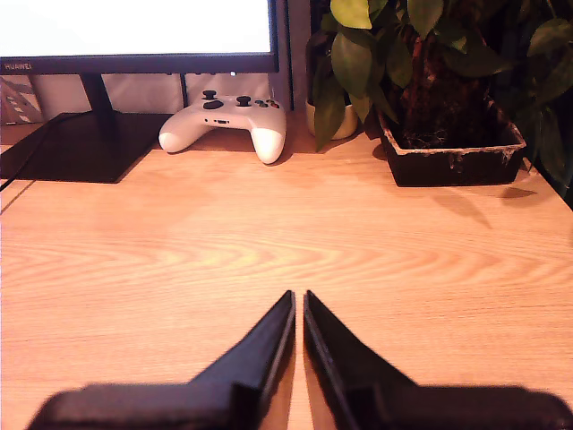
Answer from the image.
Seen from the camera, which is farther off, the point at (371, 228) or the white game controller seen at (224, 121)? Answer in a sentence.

The white game controller seen at (224, 121) is the more distant one.

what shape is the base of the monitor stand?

it's a flat, roughly rectangular plate.

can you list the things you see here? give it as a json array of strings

["monitor", "game controller", "potted plant", "wooden table", "gripper fingers"]

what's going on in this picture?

a gripper is pointed over a mostly empty wooden table, with a monitor, a white game controller and some leafy plants along the back.

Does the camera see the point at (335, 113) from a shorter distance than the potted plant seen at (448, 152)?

No.

